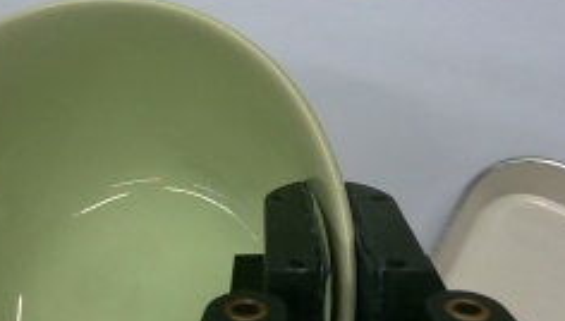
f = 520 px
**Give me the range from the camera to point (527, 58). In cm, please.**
About 26.5 cm

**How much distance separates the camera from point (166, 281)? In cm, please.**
About 13.2 cm

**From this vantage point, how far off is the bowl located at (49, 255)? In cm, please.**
About 13.3 cm

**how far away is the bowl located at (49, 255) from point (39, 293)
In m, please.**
About 0.010 m

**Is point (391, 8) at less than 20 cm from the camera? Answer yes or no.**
No

